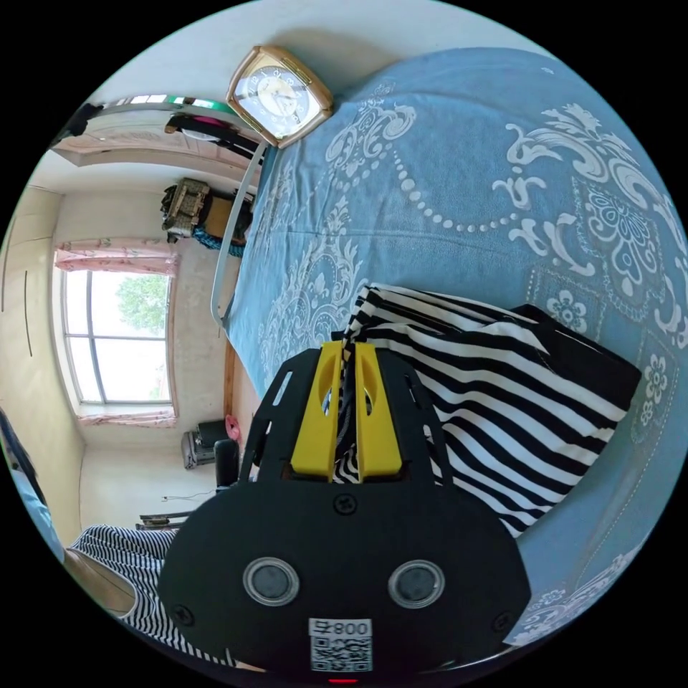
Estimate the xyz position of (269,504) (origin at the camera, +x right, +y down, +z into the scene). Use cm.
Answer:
(-2.1, 4.3, 4.4)

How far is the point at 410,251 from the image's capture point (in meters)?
0.243

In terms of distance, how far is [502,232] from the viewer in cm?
15.4

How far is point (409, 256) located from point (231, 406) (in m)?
5.128

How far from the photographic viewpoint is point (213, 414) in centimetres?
404.8

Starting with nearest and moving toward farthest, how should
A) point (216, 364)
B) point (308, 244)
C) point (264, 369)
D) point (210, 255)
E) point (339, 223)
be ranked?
point (339, 223) < point (308, 244) < point (264, 369) < point (210, 255) < point (216, 364)

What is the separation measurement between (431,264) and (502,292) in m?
0.091

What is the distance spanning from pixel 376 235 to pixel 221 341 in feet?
13.660

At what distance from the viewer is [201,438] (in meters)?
3.543

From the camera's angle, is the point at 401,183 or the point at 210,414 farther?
the point at 210,414

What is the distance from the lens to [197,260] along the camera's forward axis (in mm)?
2621

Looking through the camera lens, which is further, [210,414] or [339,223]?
[210,414]

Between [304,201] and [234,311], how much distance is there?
2.215 feet

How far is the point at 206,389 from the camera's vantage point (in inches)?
146.16

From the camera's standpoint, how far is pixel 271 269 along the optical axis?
589 millimetres

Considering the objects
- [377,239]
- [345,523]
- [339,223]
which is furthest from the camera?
[339,223]

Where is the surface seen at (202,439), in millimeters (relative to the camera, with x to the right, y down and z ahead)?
(-3184, 1989, 3519)

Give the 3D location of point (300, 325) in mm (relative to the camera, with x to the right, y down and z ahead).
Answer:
(-101, -55, 438)

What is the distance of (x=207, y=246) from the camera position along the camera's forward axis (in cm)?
238.3

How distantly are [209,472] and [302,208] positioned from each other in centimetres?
534.8

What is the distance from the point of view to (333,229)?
1.193 ft

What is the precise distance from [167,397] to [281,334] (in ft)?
15.155

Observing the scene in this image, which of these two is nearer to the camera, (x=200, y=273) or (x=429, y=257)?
(x=429, y=257)
